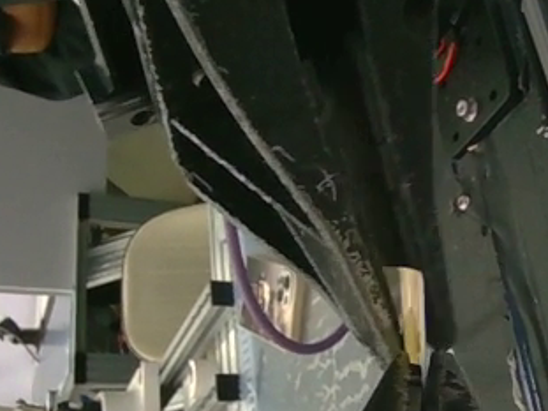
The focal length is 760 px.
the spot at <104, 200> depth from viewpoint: 234.4 cm
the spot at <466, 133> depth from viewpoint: 44.5 cm
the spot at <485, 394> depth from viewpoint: 40.1 cm
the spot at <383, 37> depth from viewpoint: 15.4 cm
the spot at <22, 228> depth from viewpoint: 218.0 cm
